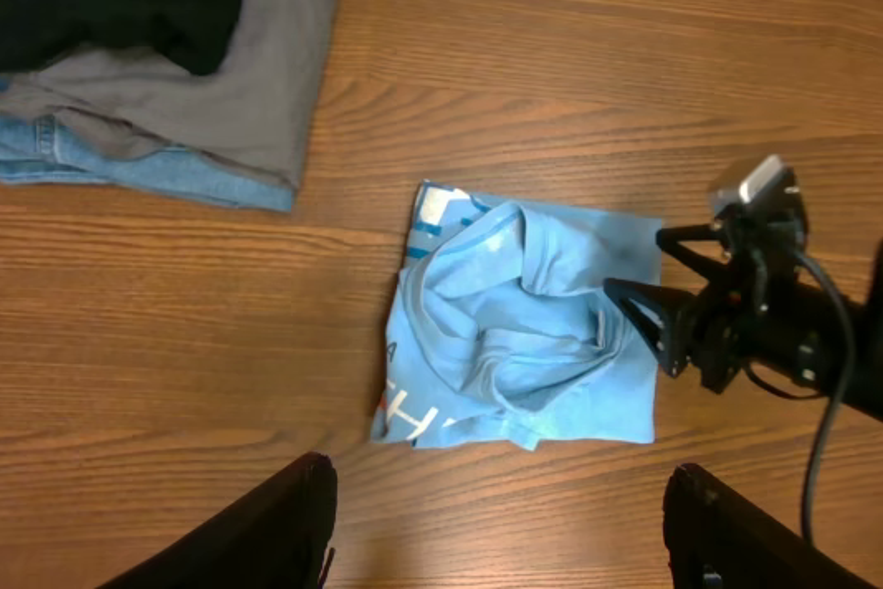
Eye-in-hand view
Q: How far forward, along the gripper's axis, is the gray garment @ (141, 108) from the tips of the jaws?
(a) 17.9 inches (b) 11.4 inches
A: (b) 11.4 inches
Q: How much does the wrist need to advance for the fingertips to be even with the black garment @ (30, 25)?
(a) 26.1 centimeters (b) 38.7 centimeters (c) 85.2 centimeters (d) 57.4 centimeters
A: (a) 26.1 centimeters
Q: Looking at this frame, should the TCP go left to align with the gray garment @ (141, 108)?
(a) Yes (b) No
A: (a) Yes
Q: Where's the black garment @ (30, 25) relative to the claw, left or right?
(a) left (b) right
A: (a) left
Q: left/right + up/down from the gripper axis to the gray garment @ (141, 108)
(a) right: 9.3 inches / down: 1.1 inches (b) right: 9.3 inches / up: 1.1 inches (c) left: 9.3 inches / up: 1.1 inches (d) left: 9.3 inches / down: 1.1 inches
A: (c) left: 9.3 inches / up: 1.1 inches
